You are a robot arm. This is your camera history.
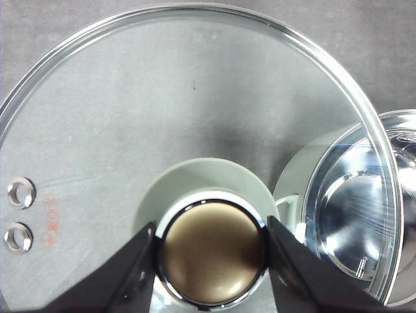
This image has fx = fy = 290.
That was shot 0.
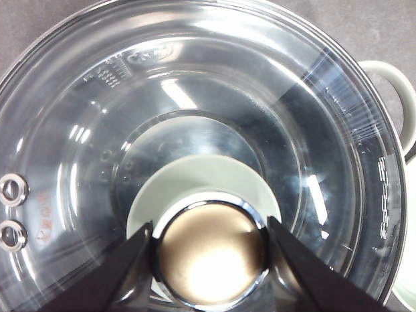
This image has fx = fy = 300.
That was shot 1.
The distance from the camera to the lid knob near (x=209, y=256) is 11 centimetres.
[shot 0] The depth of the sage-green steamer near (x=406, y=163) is 36 centimetres.
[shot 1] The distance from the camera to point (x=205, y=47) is 19 centimetres.
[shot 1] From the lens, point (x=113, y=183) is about 27 centimetres away.
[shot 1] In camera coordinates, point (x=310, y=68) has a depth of 18 centimetres.
